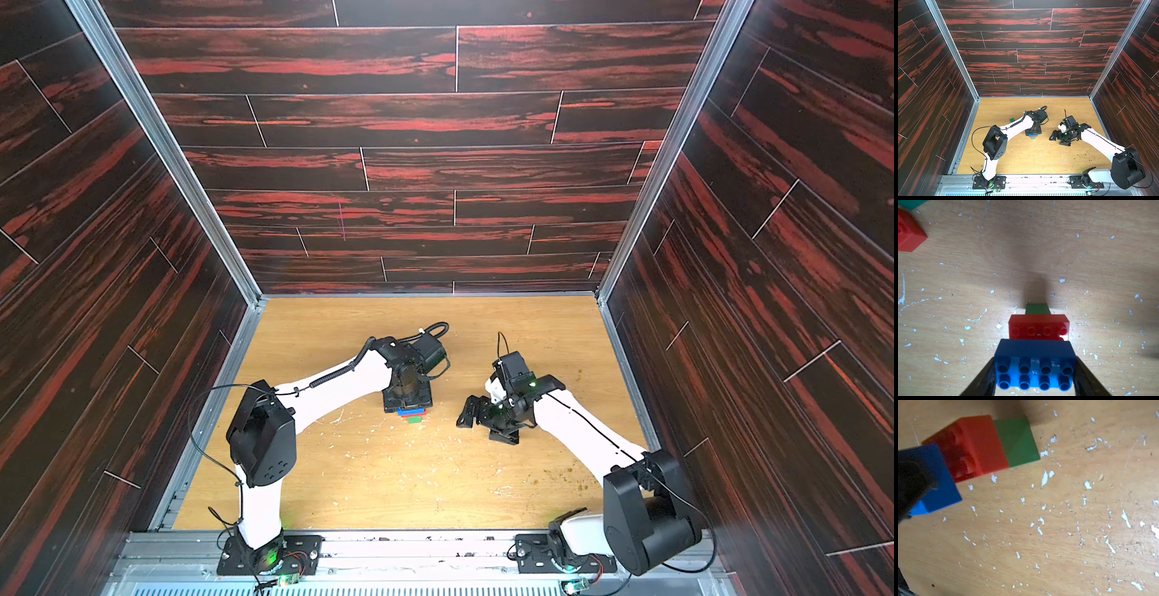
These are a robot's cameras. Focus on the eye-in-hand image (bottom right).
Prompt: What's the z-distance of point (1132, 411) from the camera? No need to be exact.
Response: 14 cm, roughly.

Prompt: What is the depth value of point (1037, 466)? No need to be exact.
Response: About 23 cm.

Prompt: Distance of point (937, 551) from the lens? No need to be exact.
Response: I'd estimate 48 cm.

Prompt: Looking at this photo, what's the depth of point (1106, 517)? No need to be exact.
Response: About 18 cm.

